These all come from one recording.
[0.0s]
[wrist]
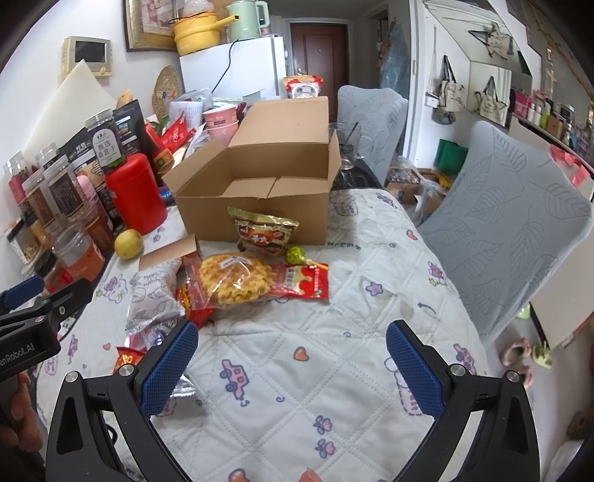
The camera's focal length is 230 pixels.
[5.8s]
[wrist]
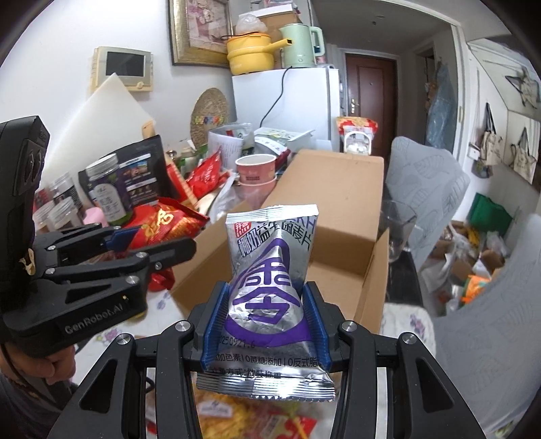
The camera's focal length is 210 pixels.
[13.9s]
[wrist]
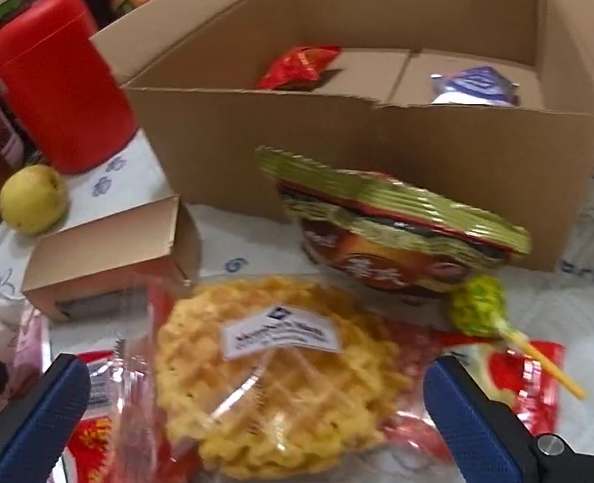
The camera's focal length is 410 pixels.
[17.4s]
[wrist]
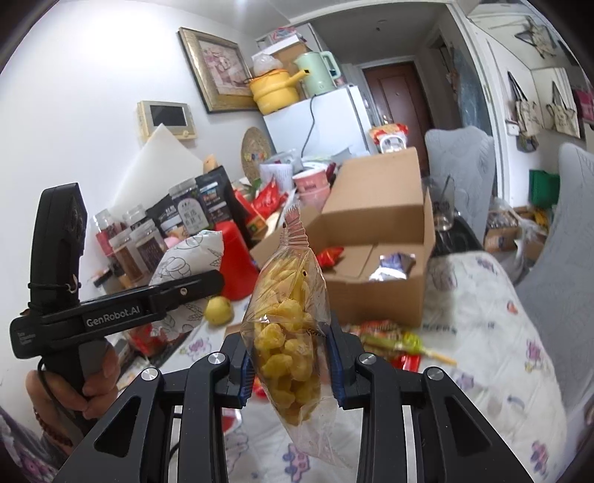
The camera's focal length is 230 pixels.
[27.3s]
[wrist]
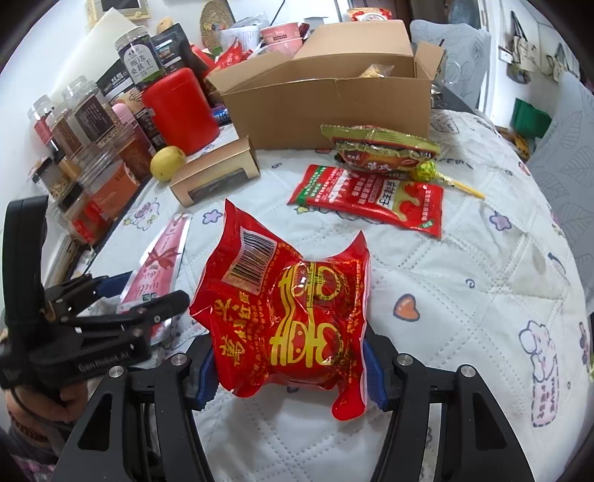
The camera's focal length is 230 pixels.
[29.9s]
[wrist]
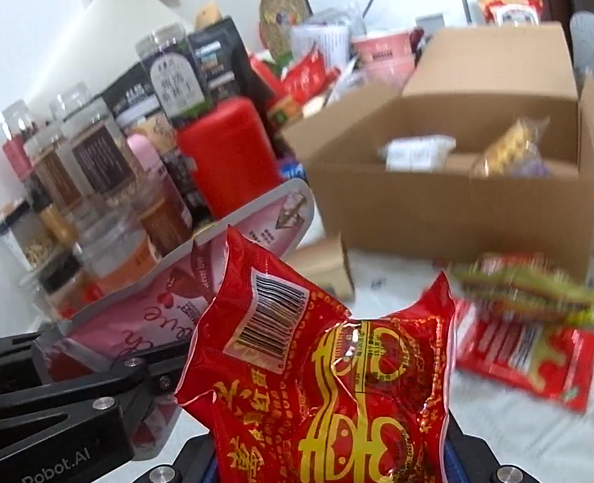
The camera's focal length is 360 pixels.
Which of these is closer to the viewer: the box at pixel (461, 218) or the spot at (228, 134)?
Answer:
The box at pixel (461, 218)
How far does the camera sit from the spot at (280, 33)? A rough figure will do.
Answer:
About 698 millimeters
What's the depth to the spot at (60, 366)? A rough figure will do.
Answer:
About 109 millimeters
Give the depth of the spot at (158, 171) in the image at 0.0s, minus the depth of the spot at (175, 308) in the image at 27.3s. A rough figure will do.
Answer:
299 millimeters
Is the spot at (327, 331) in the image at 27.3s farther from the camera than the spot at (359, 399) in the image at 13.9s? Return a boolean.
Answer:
False
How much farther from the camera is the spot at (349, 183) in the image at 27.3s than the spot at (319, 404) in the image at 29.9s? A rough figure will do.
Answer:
96 millimeters
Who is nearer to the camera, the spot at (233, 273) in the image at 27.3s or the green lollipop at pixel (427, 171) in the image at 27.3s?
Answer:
The spot at (233, 273) in the image at 27.3s
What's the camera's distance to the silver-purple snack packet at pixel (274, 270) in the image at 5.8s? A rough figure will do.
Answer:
About 101 millimeters
